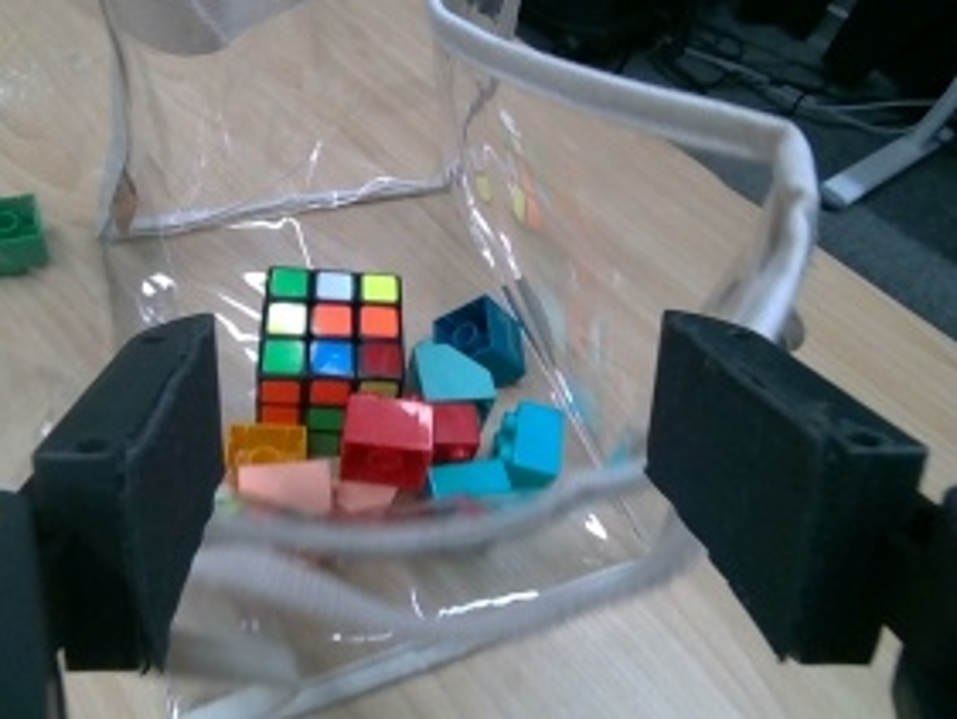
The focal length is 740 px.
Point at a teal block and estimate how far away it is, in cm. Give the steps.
Location: (532, 424)
Edges: (494, 441), (559, 448)
Size in pixels = √((559 − 494)² + (448 − 441)²) = 65 px
Real size ≈ 2.6 cm
Depth = focal length × real size ÷ size in pixels = 740 × 2.6 ÷ 65 = 29.6 cm
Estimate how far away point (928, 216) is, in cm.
157.5
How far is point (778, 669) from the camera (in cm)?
28.6
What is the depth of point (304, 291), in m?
0.304
